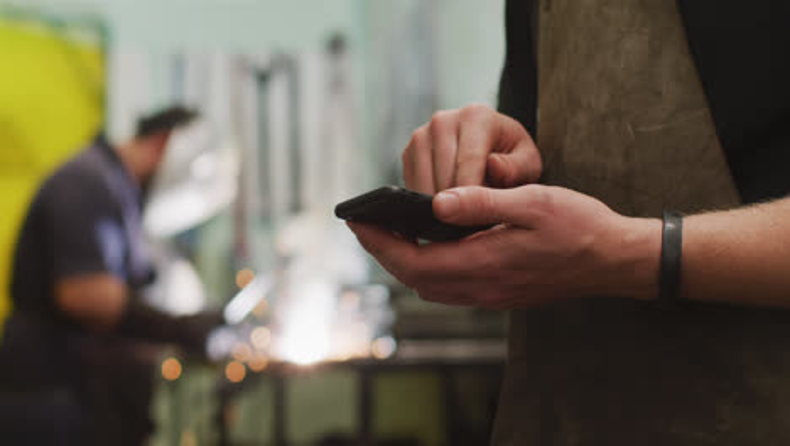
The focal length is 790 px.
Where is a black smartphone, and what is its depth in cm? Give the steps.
Location: (402, 215)
Edge pixels: (340, 203), (490, 227)
Span in pixels = √((490 − 340)² + (227 − 203)²) = 152 px
Actual span ≈ 10.5 cm
Distance = focal length × actual span / span in pixels = 790 × 10.5 / 152 = 54.6 cm
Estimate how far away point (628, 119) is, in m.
0.609
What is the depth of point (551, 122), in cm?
66.8
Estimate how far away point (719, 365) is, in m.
0.549
